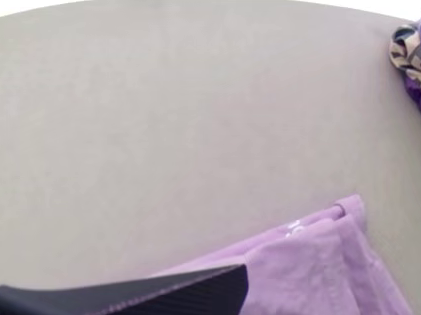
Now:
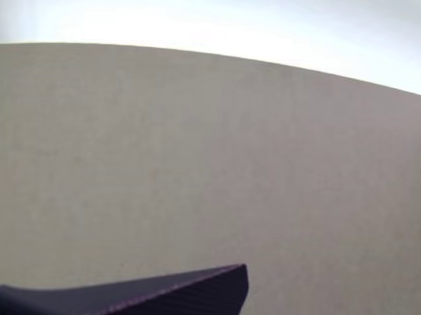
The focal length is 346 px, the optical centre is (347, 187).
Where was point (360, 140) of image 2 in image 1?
[260, 74]
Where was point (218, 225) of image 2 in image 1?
[63, 226]
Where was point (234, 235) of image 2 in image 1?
[83, 237]
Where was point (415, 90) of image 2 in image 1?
[347, 3]
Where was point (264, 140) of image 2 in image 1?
[118, 98]
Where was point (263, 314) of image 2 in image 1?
out of view
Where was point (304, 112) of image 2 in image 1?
[177, 49]
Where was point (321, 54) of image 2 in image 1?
out of view
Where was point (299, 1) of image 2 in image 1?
out of view
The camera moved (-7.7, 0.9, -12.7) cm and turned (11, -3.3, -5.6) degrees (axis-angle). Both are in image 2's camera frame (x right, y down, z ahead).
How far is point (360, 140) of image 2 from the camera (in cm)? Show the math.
Match in image 1: (260, 74)
Lens distortion: too large to triangulate
Estimated depth ≈ 47.3 cm
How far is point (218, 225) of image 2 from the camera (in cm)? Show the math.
Match in image 1: (63, 226)
Lens distortion: too large to triangulate
Estimated depth ≈ 32.4 cm
